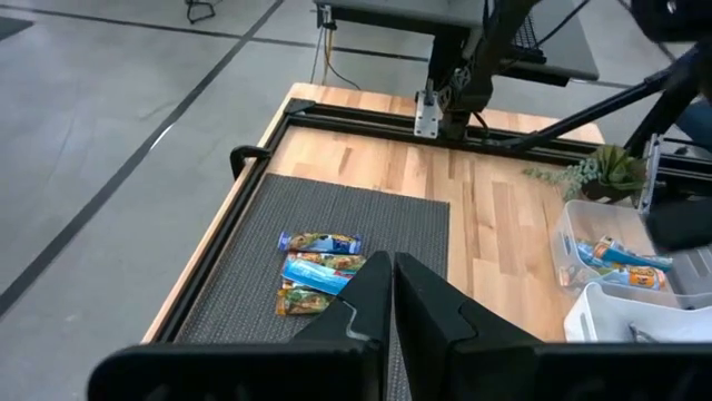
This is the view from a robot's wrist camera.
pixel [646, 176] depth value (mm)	634
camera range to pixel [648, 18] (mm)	298
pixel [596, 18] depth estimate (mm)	3538
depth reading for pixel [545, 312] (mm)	534
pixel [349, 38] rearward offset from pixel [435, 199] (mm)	2415
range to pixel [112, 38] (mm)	2868
